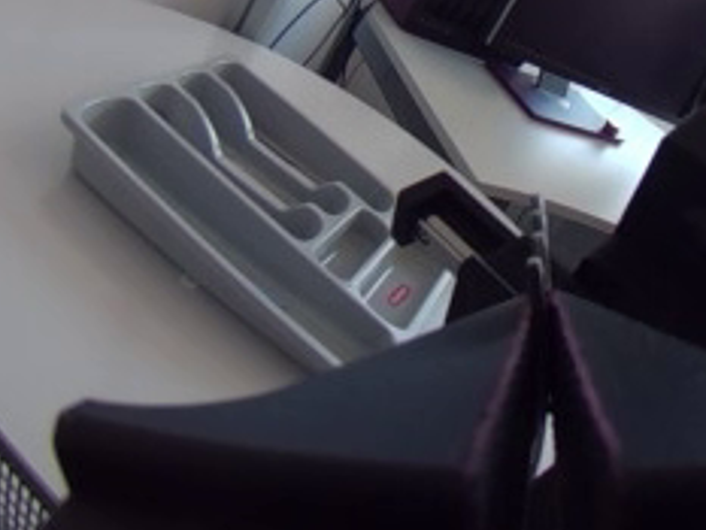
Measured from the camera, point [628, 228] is 171 millimeters away.
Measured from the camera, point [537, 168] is 1169 millimeters away.
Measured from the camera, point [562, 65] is 1303 millimeters away.
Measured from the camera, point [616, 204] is 1219 millimeters away.
